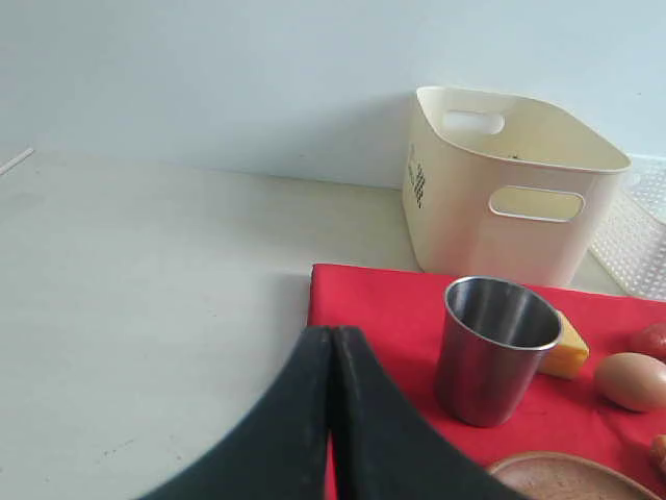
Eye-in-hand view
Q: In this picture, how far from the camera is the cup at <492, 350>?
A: 12.3 in
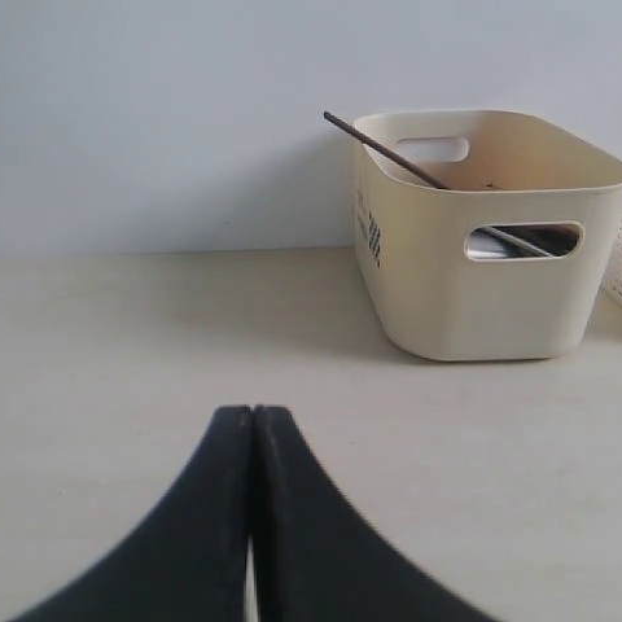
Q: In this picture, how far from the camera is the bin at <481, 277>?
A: 18.1 in
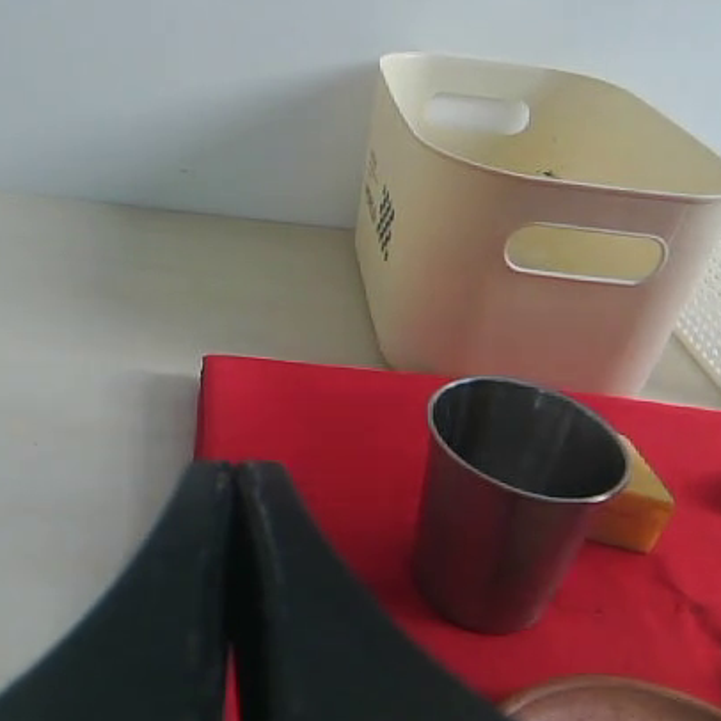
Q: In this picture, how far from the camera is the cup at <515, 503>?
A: 12.2 in
